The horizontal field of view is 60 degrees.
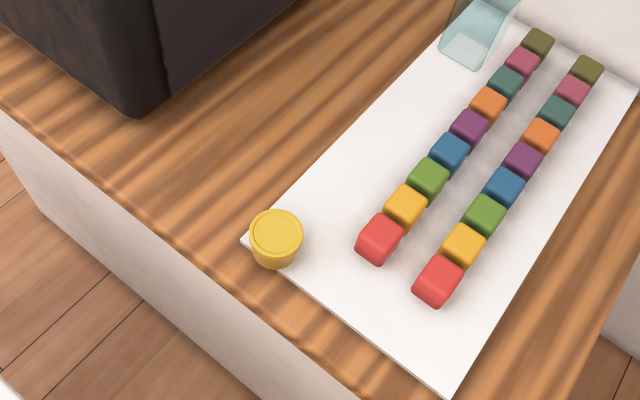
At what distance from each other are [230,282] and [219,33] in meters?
0.399

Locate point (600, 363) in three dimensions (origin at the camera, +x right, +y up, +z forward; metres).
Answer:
(0.792, -0.462, 1.579)

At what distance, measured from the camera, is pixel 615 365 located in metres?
1.581

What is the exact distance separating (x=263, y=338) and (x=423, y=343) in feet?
1.104

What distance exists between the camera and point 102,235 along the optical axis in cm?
128.0

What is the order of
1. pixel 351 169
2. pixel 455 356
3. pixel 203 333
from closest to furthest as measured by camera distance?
pixel 455 356 < pixel 351 169 < pixel 203 333

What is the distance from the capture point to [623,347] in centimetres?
159.9

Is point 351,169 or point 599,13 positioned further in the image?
point 599,13

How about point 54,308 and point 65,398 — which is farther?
point 54,308

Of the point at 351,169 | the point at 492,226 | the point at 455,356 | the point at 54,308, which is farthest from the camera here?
the point at 54,308

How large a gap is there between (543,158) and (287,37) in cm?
50.1

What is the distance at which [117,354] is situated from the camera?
57.25 inches

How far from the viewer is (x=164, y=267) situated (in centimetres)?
110.1

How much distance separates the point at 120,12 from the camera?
0.710 meters

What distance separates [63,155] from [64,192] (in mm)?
386

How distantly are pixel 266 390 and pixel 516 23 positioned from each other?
966mm

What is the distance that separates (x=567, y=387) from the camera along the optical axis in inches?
29.87

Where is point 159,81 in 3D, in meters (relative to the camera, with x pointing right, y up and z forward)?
(-0.247, 0.182, 0.859)

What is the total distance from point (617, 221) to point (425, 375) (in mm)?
431

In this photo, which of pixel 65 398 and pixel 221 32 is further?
pixel 65 398

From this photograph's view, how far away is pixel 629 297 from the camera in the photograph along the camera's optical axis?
144.6 centimetres

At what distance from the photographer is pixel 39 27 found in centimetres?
85.1

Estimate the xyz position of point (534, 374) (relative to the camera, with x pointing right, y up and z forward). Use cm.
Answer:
(29.3, -23.8, 76.3)
